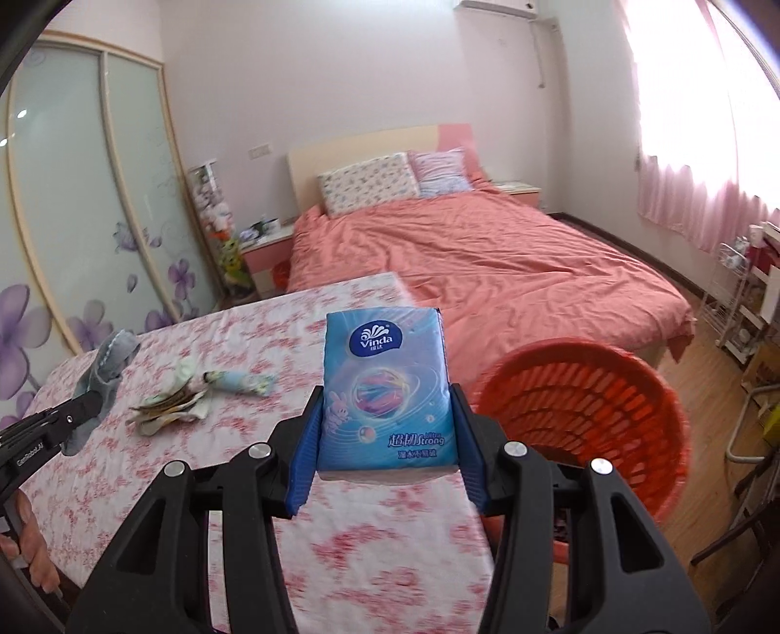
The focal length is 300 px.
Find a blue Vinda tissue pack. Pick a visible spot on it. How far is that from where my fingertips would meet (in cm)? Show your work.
Where the fingertips would meet: pixel (392, 401), depth: about 12.9 cm
Blue Vinda tissue pack: pixel (388, 408), depth: about 10.3 cm
Forward = object depth - fingertip depth = 10.3 - 12.9 = -2.6 cm
Right of the fingertips: about -0.1 cm
Down from the fingertips: about -0.5 cm
Total distance = sqrt(forward^2 + right^2 + down^2) = sqrt((-2.6)^2 + (-0.1)^2 + (-0.5)^2) = 2.6 cm
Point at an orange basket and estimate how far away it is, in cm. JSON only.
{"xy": [580, 401], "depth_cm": 38.0}
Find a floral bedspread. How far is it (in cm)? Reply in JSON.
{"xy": [369, 558], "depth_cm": 18.6}
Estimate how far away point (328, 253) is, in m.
1.475
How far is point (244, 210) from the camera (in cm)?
217.4
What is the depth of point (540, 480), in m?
0.060
